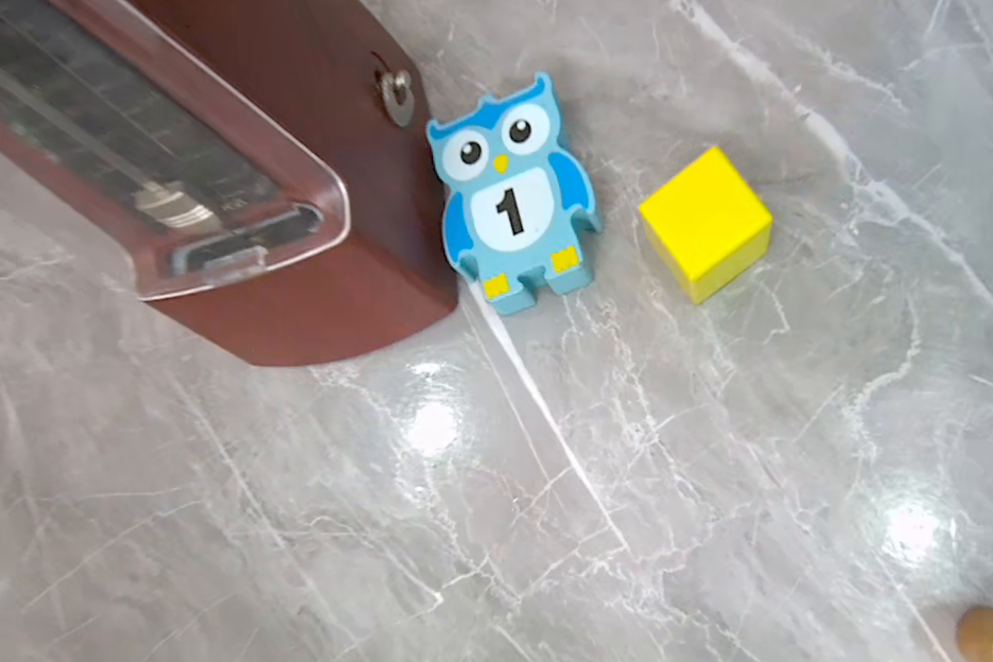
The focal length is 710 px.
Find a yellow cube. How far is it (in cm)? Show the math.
Location: (706, 222)
Endpoints: (664, 258), (752, 190)
Span in pixels = sqrt((752 - 664)^2 + (258 - 190)^2) = 111 px
Physical span ≈ 3.2 cm
Distance from the camera = focal length * physical span / span in pixels = 710 * 3.2 / 111 = 20.5 cm
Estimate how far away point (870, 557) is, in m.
0.22
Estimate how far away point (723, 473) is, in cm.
23.6
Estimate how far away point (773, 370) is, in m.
0.24
